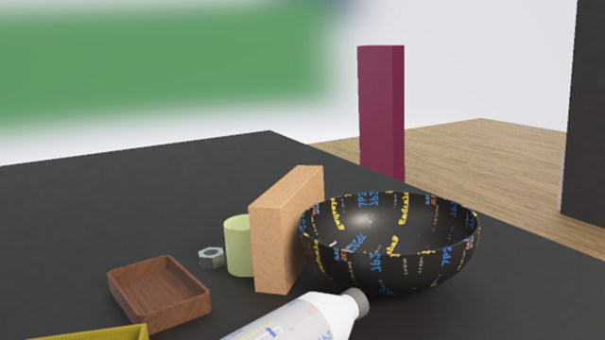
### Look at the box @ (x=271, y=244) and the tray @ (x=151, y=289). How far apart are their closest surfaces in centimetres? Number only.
5.8

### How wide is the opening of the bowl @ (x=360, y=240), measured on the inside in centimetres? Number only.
20.5

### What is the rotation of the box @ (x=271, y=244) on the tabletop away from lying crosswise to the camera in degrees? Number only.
73

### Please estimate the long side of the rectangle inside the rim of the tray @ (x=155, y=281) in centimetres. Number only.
12.9

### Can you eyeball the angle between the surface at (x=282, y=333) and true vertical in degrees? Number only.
59

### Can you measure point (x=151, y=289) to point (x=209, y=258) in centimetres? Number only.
8.4

